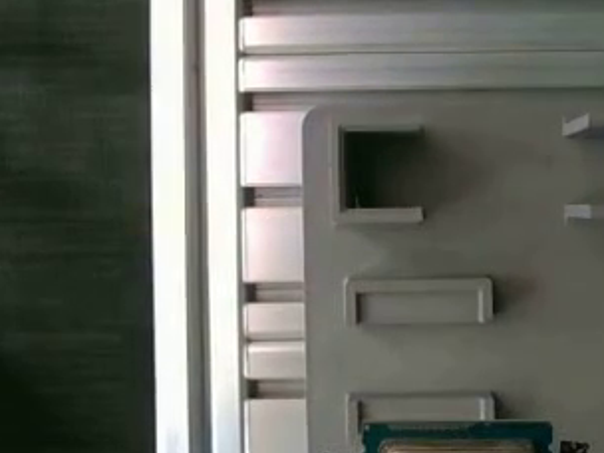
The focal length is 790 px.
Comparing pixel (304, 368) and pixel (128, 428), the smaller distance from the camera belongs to pixel (304, 368).
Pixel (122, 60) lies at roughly 1.21m from the camera.
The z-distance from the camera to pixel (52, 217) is 1.23m.
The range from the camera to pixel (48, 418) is 1.24m.
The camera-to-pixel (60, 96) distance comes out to 1.23m.
